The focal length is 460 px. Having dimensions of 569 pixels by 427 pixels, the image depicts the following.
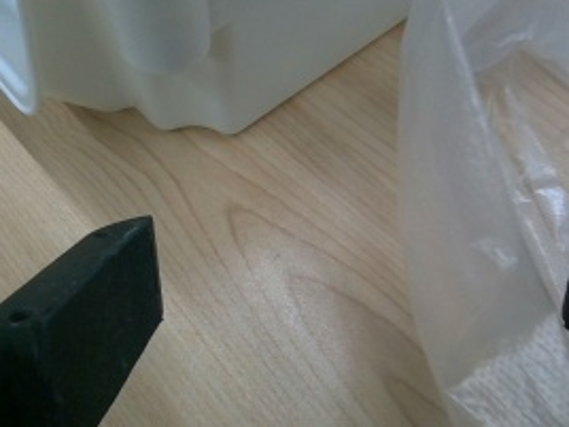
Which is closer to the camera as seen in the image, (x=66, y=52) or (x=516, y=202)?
(x=66, y=52)

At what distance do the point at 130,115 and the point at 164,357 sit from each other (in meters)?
0.079

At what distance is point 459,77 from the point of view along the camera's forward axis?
0.076 meters

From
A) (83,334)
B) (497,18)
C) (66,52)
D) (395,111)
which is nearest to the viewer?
(83,334)

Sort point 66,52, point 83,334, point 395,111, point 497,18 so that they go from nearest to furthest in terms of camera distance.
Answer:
point 83,334, point 66,52, point 497,18, point 395,111

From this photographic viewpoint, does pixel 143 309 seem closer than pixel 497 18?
Yes

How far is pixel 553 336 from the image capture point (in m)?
0.082

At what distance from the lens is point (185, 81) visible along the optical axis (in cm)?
12.4

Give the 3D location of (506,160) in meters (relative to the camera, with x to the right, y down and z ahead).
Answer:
(0.076, -0.018, 0.152)

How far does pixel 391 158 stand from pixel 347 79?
0.036m

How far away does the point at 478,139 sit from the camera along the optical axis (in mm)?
76

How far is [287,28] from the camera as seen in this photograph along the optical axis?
121 mm

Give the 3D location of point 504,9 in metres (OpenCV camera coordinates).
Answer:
(0.066, -0.061, 0.131)

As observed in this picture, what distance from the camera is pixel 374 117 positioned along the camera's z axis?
6.38 inches

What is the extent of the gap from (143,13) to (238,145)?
7.4 centimetres

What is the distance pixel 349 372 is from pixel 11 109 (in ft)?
0.437

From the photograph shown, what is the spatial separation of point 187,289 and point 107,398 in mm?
56

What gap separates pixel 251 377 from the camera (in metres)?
0.124

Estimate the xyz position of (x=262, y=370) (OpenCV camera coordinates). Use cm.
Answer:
(-0.6, 4.2, 12.5)

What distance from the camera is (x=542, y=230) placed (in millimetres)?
142

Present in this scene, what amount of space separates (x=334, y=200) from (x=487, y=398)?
0.078 m

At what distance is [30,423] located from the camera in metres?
0.063
